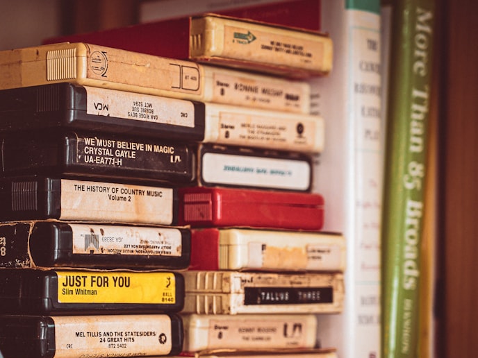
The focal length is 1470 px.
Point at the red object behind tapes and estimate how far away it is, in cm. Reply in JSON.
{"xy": [251, 209], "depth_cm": 100.3}
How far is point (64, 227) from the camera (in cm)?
89.7
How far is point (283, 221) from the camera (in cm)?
102.1
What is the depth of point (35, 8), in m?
1.179
